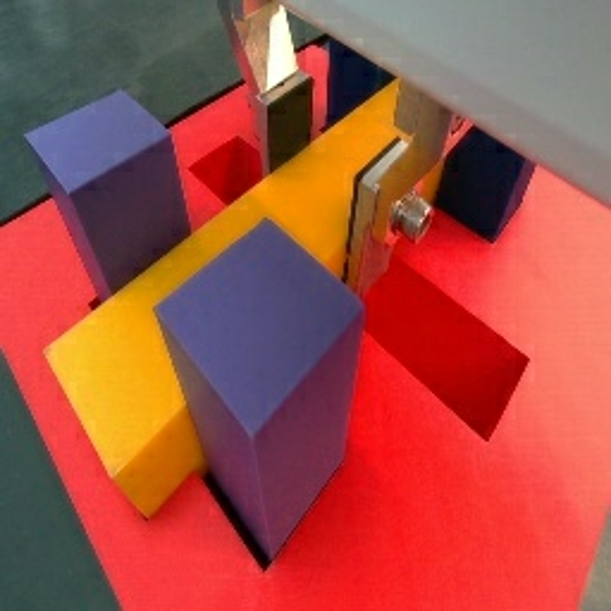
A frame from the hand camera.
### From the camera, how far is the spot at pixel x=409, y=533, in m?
Along the camera's viewing axis, the spot at pixel x=409, y=533 is 0.104 m out.

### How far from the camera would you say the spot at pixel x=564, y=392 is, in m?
The spot at pixel x=564, y=392 has a depth from the camera of 0.127 m.

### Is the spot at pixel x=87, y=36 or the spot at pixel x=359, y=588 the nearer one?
The nearer to the camera, of the spot at pixel x=87, y=36 and the spot at pixel x=359, y=588, is the spot at pixel x=359, y=588.

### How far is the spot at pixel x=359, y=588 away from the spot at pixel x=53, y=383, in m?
A string stretched from the spot at pixel x=359, y=588 to the spot at pixel x=53, y=383 would measure 0.112 m.

